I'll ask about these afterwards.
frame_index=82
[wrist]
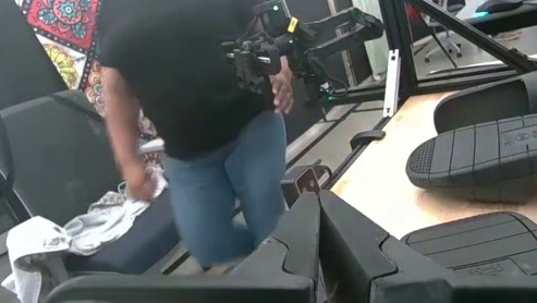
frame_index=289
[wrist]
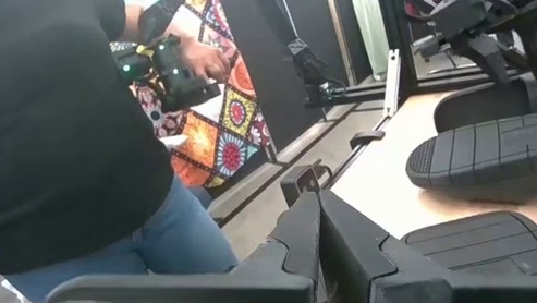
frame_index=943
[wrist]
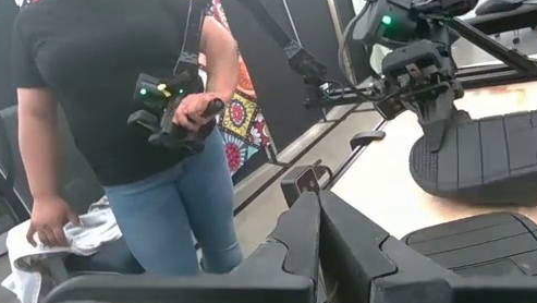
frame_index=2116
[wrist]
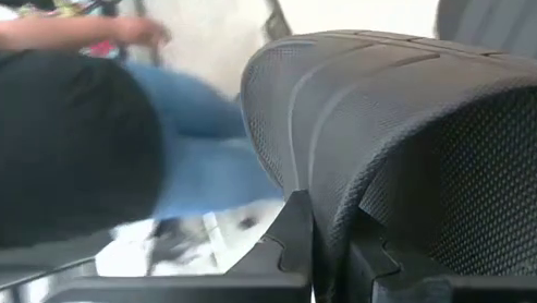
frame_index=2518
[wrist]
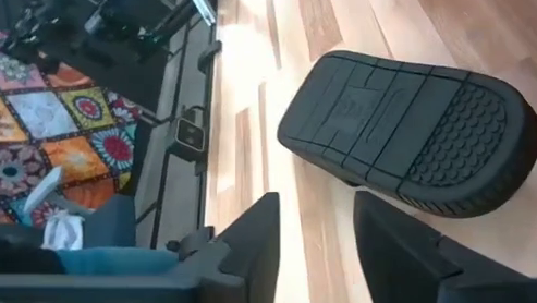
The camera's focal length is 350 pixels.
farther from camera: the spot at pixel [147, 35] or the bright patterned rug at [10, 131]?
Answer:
The bright patterned rug at [10, 131] is more distant.
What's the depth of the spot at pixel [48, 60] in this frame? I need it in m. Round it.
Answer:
That's 0.8 meters.
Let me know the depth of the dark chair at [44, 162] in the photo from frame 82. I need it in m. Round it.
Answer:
1.4 meters from the camera.
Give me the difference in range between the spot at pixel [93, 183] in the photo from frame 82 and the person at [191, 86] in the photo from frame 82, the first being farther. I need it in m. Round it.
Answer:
About 0.7 meters further away.
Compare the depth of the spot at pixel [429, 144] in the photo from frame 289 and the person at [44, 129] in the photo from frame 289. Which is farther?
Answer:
The more distant is the person at [44, 129] in the photo from frame 289.
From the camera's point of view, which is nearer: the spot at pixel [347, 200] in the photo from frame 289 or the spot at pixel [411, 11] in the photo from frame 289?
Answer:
Pretty sure it's the spot at pixel [347, 200] in the photo from frame 289.
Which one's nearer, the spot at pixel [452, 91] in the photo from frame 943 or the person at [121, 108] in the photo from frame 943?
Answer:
The spot at pixel [452, 91] in the photo from frame 943, it seems.
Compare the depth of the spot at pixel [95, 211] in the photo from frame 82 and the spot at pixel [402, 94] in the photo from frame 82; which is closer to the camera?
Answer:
The spot at pixel [402, 94] in the photo from frame 82 is closer.
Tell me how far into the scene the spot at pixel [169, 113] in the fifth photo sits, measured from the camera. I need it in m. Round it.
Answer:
Roughly 2.8 meters from the viewpoint.
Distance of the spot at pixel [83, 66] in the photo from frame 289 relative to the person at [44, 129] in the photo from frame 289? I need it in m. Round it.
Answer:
The distance is about 0.1 meters.
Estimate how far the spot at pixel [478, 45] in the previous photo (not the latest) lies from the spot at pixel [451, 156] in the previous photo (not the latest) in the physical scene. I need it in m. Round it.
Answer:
It comes to 0.2 meters.
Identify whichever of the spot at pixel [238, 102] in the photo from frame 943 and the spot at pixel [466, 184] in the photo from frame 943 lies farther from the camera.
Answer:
The spot at pixel [238, 102] in the photo from frame 943 lies farther out.
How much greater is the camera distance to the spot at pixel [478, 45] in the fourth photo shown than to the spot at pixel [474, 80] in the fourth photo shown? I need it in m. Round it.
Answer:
The gap is 0.2 meters.
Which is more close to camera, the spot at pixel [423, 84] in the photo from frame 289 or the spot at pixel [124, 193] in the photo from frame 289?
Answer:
It's the spot at pixel [124, 193] in the photo from frame 289.
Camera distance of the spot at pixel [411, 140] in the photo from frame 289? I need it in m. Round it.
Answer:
Estimated at 0.6 meters.
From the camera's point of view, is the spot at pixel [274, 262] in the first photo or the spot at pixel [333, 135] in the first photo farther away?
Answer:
The spot at pixel [333, 135] in the first photo is deeper.
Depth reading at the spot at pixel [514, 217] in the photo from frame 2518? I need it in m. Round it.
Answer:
I'd estimate 0.2 meters.
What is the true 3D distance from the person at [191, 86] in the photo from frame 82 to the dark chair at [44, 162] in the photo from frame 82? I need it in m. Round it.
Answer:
Close to 0.9 meters.
